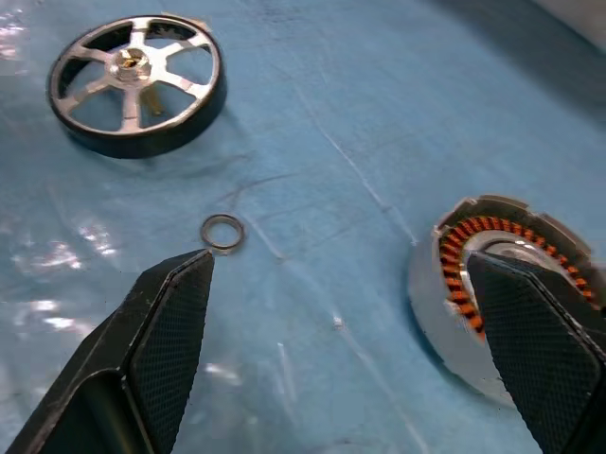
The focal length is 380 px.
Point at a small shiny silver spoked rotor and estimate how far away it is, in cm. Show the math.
Location: (133, 65)
Endpoints: (51, 106), (222, 67)
Span in pixels = sqrt((222 - 51)**2 + (106 - 67)**2) = 175 px
Actual span ~ 8.1 cm
Distance = focal length * actual span / span in pixels = 380 * 8.1 / 175 = 17.6 cm
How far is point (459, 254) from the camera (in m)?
0.159
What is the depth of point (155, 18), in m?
0.191
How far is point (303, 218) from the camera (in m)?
0.187
